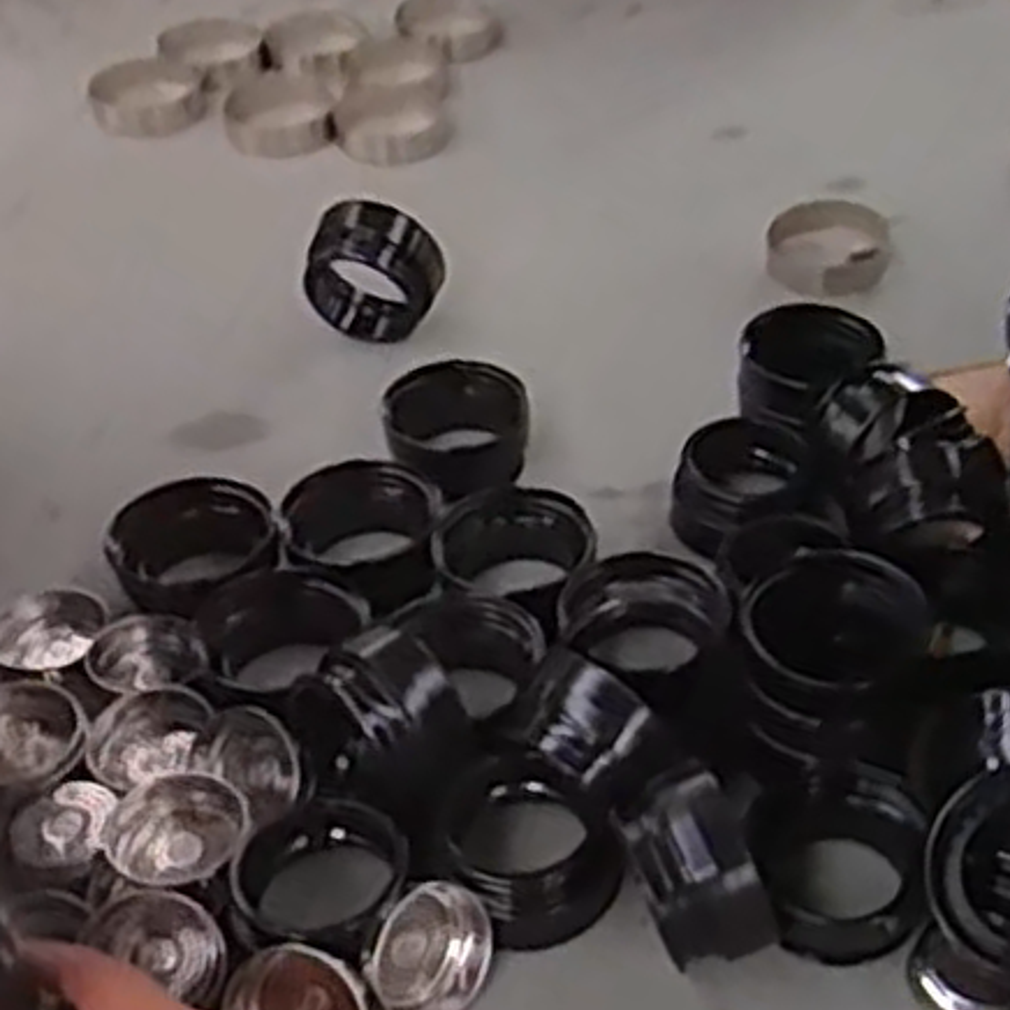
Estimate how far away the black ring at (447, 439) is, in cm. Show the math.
Edge pixels: (383, 430), (530, 430)
True size ~ 6.6 cm
Apparent size = 530 - 383 = 147 px
Focal length ~ 1450 px
Distance from the camera = focal length * true size / apparent size = 1450 * 6.6 / 147 = 65.1 cm
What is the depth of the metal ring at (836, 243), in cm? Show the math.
Edge pixels: (765, 249), (891, 249)
True size ~ 6.8 cm
Apparent size = 891 - 765 = 126 px
Distance from the camera = focal length * true size / apparent size = 1450 * 6.8 / 126 = 78.3 cm
